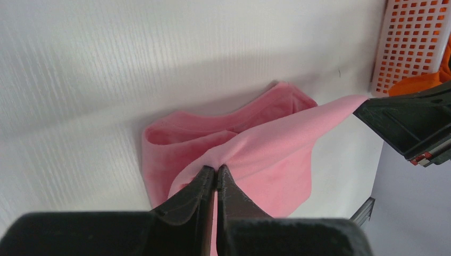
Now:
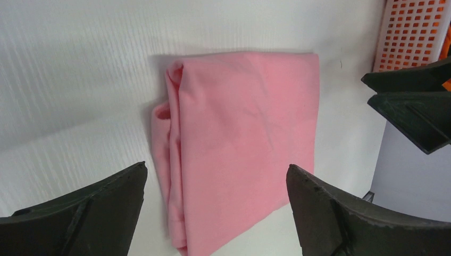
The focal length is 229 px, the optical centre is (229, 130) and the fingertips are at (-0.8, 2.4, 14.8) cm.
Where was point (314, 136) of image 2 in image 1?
[312, 146]
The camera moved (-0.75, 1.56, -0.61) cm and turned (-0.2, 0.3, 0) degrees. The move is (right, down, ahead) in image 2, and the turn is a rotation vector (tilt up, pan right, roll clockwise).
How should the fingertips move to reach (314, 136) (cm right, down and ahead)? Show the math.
In image 1: (312, 146)
Lens distortion: small
With the camera's turn undone = (312, 146) rotated by (0.2, -0.3, 0) degrees = (311, 145)
Parallax in y = 145 - 136 = 9 px, too small to triangulate
Depth by eye: about 36.1 cm
Right of the camera = (x - centre x) * depth / focal length = (314 - 229) * 36.1 / 229 = 13.4 cm
Down from the camera = (y - centre y) * depth / focal length = (136 - 130) * 36.1 / 229 = 0.9 cm
Offset = (right, down, depth) - fingertips = (13.4, 0.9, 36.1) - (-0.8, 2.4, 14.8) = (14.2, -1.5, 21.3) cm
Between the fingers? no
